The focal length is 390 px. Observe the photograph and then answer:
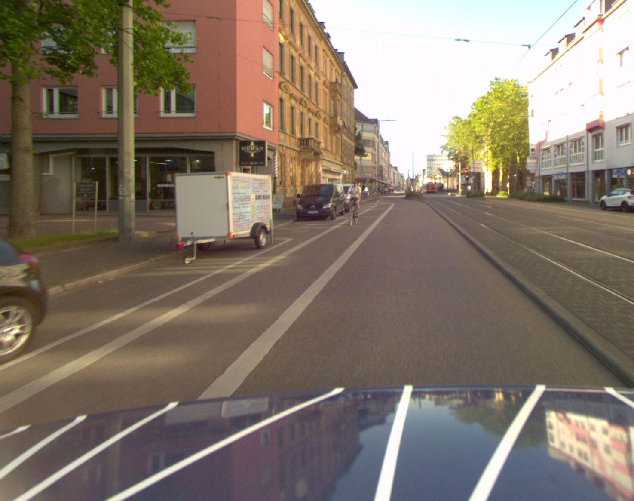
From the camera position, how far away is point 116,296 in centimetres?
789

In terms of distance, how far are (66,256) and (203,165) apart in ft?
47.9

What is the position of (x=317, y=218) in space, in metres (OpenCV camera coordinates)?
(0.16, -1.59, 19.48)

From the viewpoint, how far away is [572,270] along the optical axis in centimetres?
789

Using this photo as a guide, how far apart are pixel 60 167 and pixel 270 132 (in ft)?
32.7

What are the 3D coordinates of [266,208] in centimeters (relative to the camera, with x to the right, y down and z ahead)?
(-135, -124, 1196)

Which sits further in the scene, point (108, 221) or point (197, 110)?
point (108, 221)

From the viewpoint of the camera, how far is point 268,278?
8247 mm

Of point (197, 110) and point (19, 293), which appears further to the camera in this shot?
point (197, 110)

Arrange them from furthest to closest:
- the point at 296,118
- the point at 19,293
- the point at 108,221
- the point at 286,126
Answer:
the point at 296,118
the point at 286,126
the point at 108,221
the point at 19,293

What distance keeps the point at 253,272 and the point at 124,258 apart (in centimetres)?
400

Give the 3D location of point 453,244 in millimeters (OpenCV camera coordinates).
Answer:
(4744, -157, 13024)

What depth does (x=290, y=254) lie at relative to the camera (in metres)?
10.9

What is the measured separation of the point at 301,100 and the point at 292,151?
407cm

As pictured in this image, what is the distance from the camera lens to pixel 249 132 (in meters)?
20.2

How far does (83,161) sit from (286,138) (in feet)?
36.0

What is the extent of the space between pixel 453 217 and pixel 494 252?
15205 mm

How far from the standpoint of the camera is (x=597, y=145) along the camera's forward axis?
29.7m

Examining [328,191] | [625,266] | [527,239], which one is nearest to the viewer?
[625,266]

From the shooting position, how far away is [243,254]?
1157 cm

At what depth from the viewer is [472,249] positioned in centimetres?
1117

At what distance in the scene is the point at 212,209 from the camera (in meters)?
9.94

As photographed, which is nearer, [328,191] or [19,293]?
[19,293]
